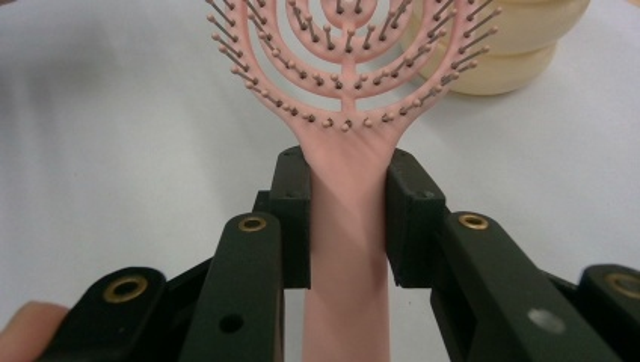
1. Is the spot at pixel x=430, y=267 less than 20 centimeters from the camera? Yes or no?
yes
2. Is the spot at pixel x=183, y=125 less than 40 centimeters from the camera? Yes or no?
yes
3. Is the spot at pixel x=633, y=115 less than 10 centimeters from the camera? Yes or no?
no
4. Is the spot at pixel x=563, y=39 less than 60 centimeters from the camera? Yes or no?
yes
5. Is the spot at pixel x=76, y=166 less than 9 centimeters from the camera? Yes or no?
no
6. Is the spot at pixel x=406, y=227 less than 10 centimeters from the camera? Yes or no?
yes
